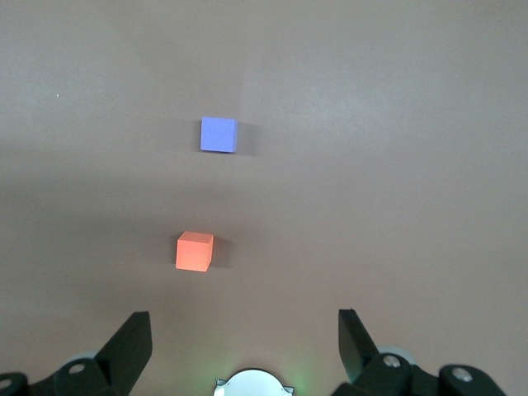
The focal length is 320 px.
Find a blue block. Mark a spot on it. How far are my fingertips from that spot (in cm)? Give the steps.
Where the fingertips would meet: at (245, 315), depth ≈ 16.4 cm
Blue block: at (219, 131), depth ≈ 58.5 cm
Forward = object depth - fingertip depth = 58.5 - 16.4 = 42.1 cm
Right of the fingertips ≈ -7.5 cm
Down from the fingertips ≈ -18.4 cm
Distance = sqrt(forward^2 + right^2 + down^2) = sqrt(42.1^2 + (-7.5)^2 + (-18.4)^2) = 46.6 cm
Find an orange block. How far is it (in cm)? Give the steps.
Pixel: (195, 245)
Edge pixels: (192, 270), (196, 232)
Apparent size = sqrt((196 - 192)^2 + (270 - 232)^2) = 38 px
Actual size ≈ 7.7 cm
Distance = focal length * actual size / apparent size = 320 * 7.7 / 38 = 64.8 cm
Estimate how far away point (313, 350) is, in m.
0.729
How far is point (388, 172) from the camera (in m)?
0.648
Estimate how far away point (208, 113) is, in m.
0.636
